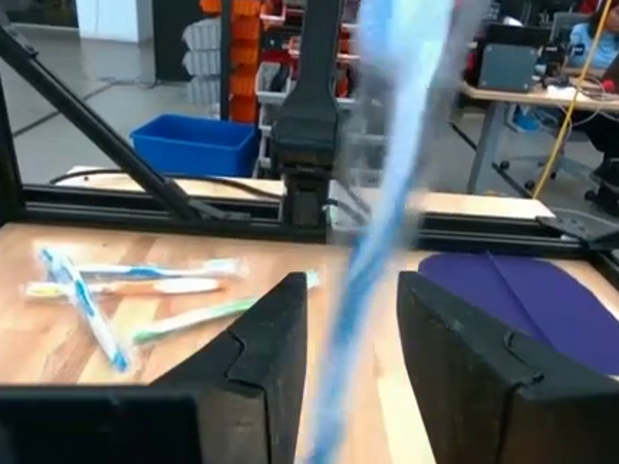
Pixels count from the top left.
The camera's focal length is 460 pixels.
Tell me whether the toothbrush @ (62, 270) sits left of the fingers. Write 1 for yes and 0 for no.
1
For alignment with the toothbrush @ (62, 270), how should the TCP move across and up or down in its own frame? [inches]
9.8 inches left / 6.2 inches down
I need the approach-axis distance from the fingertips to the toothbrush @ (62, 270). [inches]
12.0 inches
